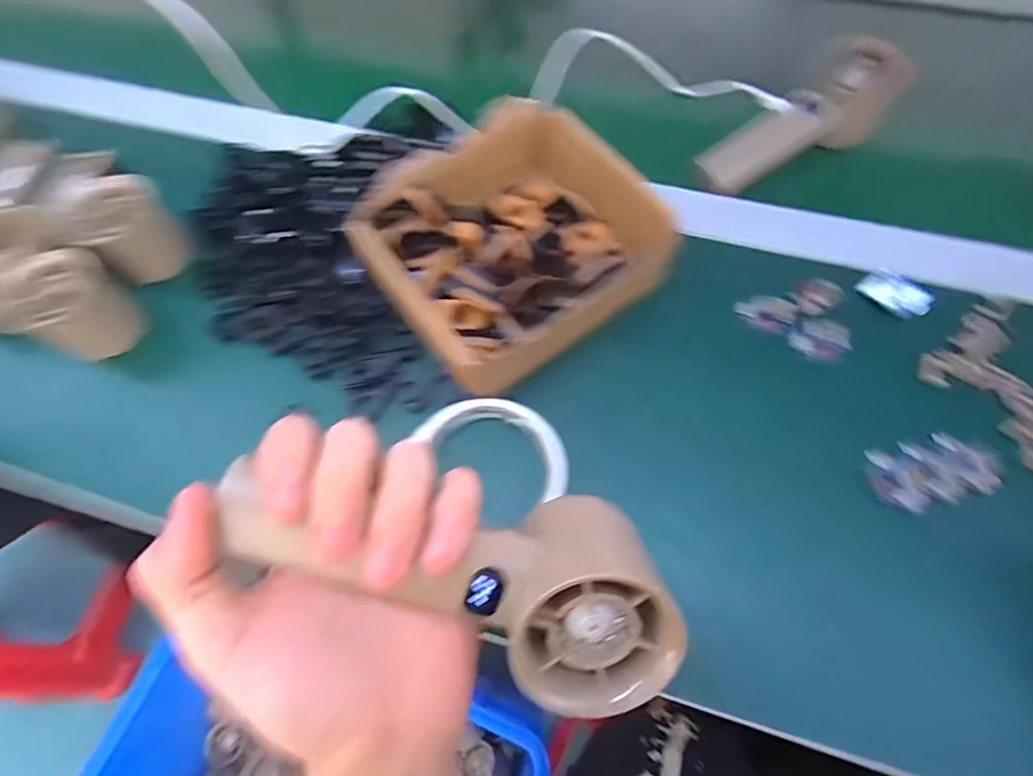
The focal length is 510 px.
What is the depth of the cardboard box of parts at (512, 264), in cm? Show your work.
Edge pixels: (398, 312), (624, 158)
Real size ≈ 18.5 cm
Size in pixels = √((624 - 398)² + (312 - 158)²) = 273 px
Depth = focal length · real size / size in pixels = 510 · 18.5 / 273 = 34.6 cm
